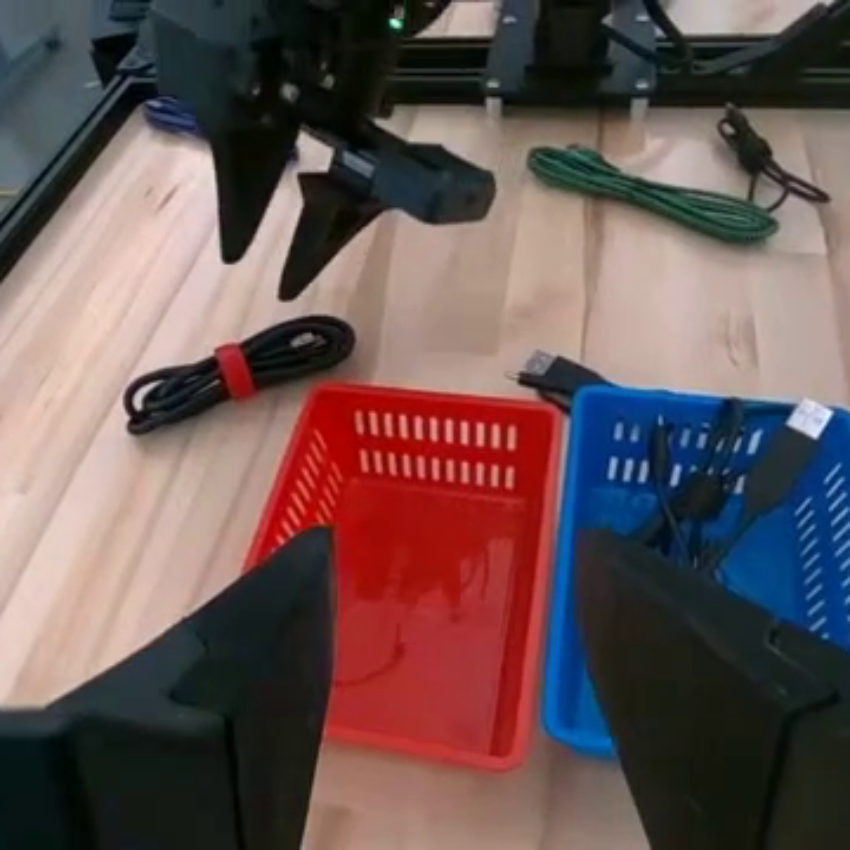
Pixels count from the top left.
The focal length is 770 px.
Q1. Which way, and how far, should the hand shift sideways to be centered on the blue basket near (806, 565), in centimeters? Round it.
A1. 16 cm to the right

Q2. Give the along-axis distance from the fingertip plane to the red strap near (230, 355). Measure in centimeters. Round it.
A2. 30 cm

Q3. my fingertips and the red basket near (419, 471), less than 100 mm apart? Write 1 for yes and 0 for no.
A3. 0

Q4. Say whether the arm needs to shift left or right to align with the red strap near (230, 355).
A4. left

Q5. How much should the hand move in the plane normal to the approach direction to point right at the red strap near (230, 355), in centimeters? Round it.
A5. 10 cm to the left and 5 cm down

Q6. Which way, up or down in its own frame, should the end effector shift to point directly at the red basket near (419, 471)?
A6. down

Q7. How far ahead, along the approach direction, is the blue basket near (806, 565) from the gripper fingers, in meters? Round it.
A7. 0.19 m

